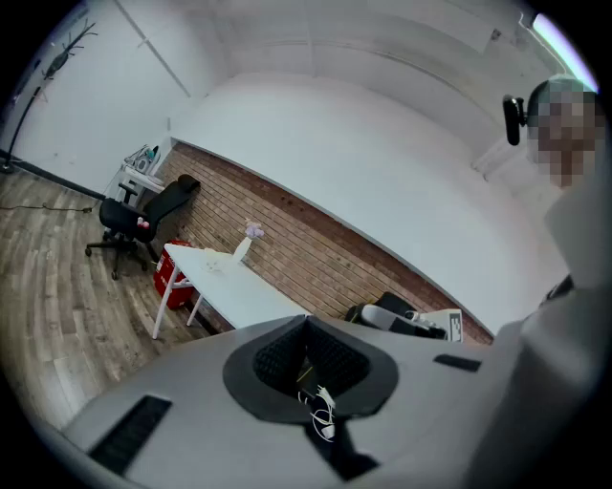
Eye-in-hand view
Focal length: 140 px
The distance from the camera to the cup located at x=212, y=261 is 25.1 inches.
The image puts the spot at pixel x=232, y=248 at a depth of 45.9 inches.
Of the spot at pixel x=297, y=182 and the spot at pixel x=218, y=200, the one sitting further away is the spot at pixel x=218, y=200.
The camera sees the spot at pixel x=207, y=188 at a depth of 51.7 inches.
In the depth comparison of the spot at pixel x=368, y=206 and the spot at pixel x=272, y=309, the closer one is the spot at pixel x=272, y=309.
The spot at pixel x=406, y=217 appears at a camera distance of 35.5 inches.
